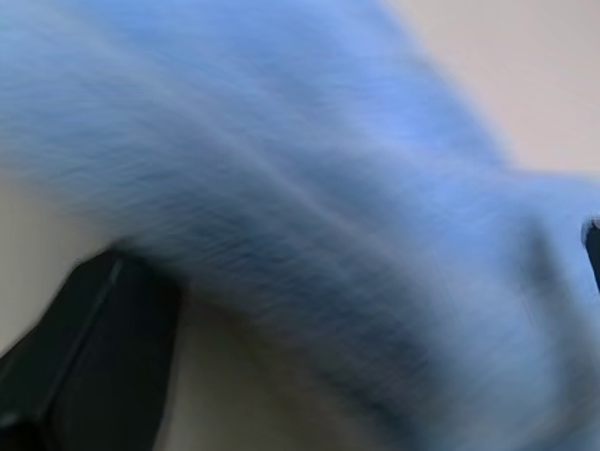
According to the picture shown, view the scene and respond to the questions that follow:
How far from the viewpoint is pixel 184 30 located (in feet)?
0.32

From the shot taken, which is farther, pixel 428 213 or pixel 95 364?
pixel 428 213

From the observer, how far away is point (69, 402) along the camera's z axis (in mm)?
63

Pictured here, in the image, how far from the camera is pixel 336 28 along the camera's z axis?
0.12 m

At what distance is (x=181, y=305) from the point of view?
8.1 centimetres

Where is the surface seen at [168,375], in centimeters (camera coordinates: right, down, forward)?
(-1.9, 2.2, 8.4)

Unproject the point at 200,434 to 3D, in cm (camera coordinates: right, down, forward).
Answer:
(-1.5, 3.1, 8.5)

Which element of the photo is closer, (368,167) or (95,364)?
(95,364)

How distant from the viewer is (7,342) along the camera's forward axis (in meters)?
0.08

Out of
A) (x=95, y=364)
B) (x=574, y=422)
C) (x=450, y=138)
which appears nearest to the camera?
(x=95, y=364)

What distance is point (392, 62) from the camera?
0.13 metres

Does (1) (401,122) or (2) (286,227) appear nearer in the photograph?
(2) (286,227)

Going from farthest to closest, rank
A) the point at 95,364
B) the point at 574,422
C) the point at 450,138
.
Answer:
the point at 450,138 > the point at 574,422 > the point at 95,364

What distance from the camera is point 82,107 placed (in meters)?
0.08

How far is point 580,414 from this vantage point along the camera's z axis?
93 mm

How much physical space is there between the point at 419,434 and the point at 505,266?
1.45 inches

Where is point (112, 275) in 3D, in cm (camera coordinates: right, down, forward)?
(-2.3, 0.6, 7.2)

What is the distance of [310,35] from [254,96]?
0.081ft

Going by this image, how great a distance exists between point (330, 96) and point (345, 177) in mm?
22

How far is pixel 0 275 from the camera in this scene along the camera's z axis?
0.261 feet

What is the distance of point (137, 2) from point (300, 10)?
0.112 feet

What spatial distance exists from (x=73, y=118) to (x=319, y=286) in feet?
0.14
